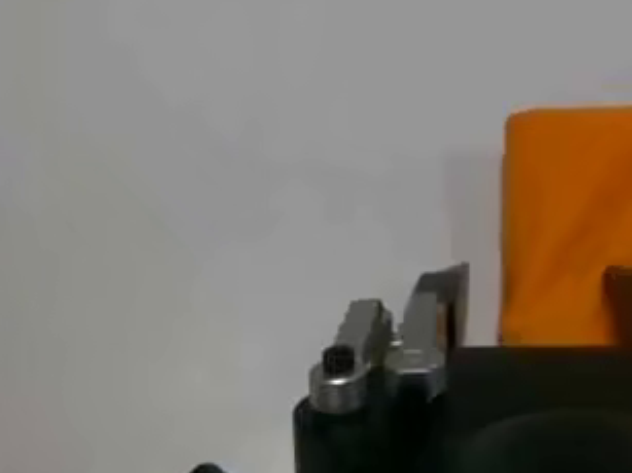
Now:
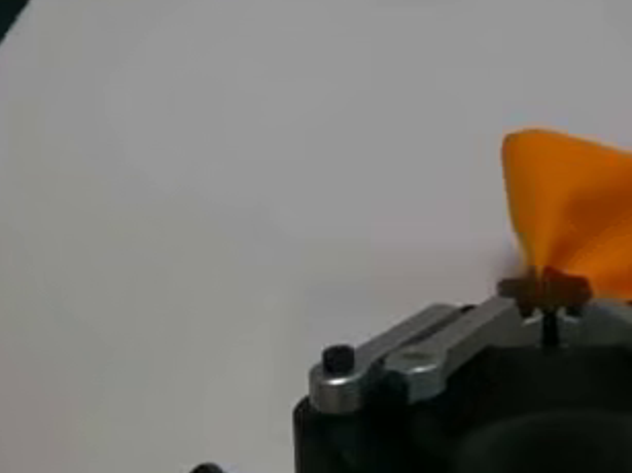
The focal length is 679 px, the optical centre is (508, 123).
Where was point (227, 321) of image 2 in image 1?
[213, 206]
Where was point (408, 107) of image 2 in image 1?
out of view
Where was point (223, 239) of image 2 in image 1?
[211, 119]
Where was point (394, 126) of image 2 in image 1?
[407, 16]
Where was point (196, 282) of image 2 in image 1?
[179, 162]
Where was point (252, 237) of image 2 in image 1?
[244, 119]
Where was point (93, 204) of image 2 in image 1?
[63, 71]
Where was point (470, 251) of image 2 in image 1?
[490, 151]
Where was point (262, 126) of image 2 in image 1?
[259, 5]
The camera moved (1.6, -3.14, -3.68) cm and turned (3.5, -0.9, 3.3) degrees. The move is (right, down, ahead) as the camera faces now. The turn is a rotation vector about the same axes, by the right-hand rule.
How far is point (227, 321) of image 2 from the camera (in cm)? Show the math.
Same point in image 1: (213, 206)
Lens distortion: small
Without the rotation = (213, 206) rotated by (-3.5, 0.9, -3.3) degrees = (229, 264)
Parallax in y = 264 − 321 = -57 px
Pixels from centre = 264 − 123 = 141 px
Depth = (focal length × move down − pixels from centre × move ahead) / parallax = (679 × (-3.14) − 141 × (-3.68)) / (-57) = (-2132.06 − (-518.88)) / (-57) = -1613.18 / (-57) = 28.3 cm
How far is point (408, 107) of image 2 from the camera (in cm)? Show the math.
Same point in image 1: out of view, so can't triangulate
Depth by eye ≈ 38.7 cm
